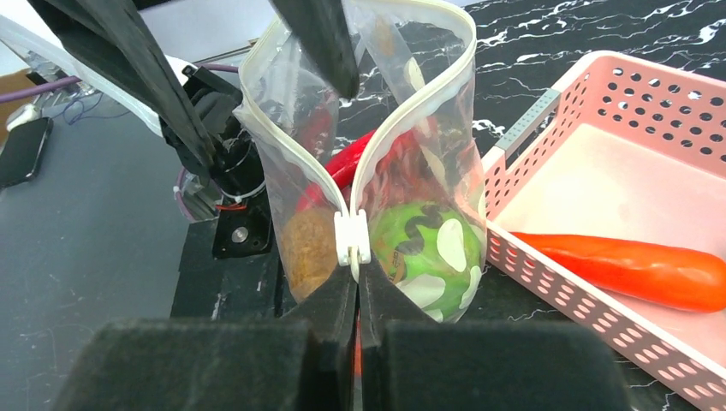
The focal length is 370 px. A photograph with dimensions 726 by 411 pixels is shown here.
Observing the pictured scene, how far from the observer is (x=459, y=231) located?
205 mm

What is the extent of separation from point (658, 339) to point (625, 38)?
394 millimetres

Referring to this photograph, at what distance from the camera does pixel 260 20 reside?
0.617m

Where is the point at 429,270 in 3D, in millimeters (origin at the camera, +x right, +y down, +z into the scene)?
(33, 31, 189)

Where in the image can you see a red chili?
[347,167]

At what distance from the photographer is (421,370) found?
0.031 metres

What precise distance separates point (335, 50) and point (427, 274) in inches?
4.62

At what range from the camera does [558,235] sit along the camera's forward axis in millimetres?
303

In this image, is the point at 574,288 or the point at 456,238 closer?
the point at 456,238

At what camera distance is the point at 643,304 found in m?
0.282

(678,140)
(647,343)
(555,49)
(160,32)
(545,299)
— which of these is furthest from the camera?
(160,32)

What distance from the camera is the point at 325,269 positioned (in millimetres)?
157

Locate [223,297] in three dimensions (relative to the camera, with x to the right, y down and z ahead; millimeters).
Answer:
(-147, 92, 387)

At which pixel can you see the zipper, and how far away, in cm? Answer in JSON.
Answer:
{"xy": [307, 161], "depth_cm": 13.1}

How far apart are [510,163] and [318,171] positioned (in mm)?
302

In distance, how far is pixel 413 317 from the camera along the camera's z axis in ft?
0.267

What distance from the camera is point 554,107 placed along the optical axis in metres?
0.319

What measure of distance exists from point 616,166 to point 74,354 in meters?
0.587

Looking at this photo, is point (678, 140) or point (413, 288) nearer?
point (413, 288)
